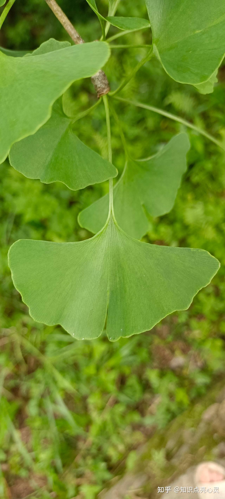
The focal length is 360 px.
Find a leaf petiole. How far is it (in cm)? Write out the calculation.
Location: (109, 154)
Edges: (106, 95), (114, 219)
Size in the image = sqrt((114 - 106)^2 + (219 - 95)^2) = 124 px
Real size ≈ 4.4 cm
Depth = focal length * real size / size in the image = 360 * 4.4 / 124 = 12.8 cm
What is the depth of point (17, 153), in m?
0.124
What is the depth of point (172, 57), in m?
0.103
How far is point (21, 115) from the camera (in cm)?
8.9
